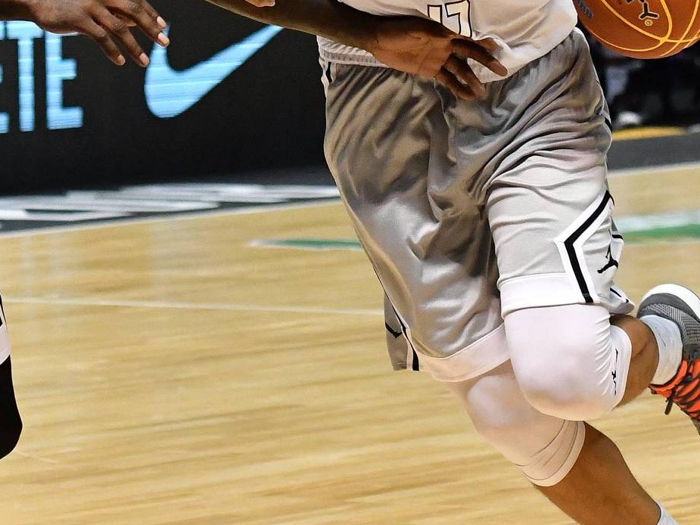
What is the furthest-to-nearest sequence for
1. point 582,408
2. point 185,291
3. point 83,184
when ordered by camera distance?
point 83,184
point 185,291
point 582,408

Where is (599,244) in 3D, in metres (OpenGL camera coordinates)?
(0.42, 0.03, -4.81)

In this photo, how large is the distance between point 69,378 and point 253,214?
13.6ft

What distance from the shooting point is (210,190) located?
13.5 m

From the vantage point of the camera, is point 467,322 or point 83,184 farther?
point 83,184

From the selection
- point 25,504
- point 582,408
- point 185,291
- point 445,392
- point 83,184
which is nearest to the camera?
point 582,408

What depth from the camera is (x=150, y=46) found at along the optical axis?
13.2 metres

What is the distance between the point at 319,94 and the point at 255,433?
6621mm

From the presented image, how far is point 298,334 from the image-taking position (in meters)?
9.41

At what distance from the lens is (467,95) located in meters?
4.72

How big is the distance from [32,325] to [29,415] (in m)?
1.70

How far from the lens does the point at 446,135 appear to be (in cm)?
490

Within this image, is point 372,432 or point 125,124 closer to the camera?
point 372,432

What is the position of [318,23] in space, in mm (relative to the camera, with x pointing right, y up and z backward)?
(-51, 388, -4664)

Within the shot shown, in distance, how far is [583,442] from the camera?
4928mm

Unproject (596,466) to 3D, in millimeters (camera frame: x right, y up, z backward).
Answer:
(419, -346, -4926)

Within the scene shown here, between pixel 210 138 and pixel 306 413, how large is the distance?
605cm

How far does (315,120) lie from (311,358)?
550cm

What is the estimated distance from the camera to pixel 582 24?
5.65m

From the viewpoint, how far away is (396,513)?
6551 millimetres

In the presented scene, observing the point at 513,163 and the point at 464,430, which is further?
the point at 464,430

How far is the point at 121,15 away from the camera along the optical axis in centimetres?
414

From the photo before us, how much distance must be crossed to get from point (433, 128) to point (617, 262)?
384mm
